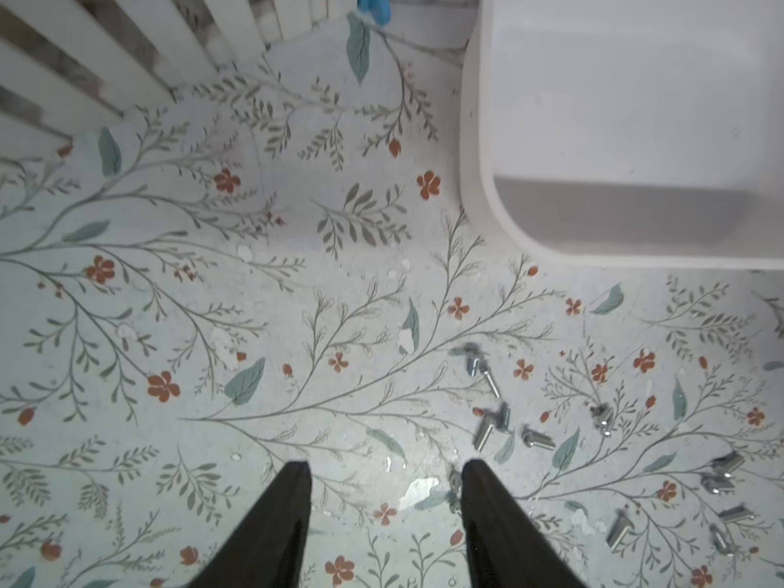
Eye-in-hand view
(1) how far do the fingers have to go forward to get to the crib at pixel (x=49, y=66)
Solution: 11.8 centimetres
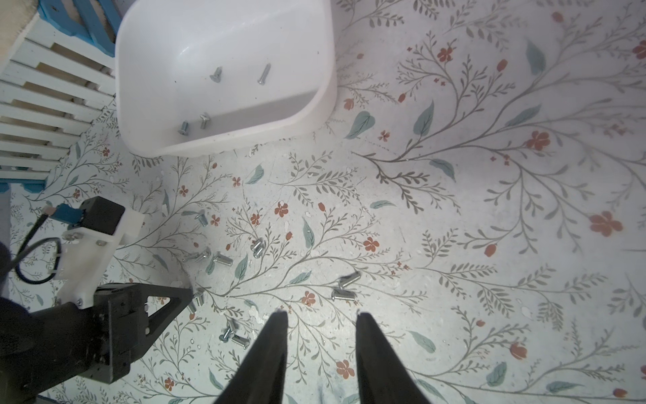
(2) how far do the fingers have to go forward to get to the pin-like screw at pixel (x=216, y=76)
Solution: 25.5 centimetres
